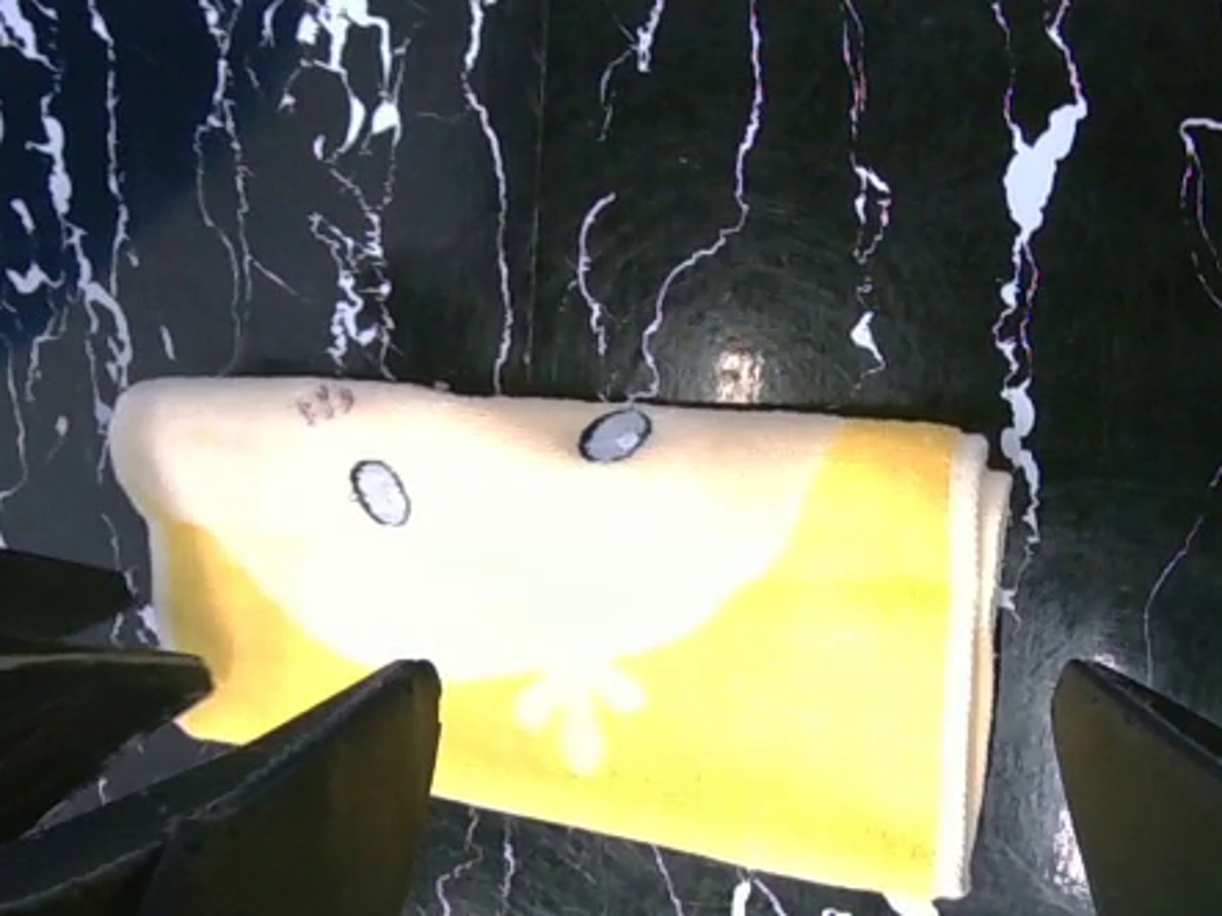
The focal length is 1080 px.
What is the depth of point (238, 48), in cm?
30.4
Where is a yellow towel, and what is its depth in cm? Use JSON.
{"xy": [704, 624], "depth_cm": 26.5}
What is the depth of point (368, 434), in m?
0.287
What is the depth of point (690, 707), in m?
0.274
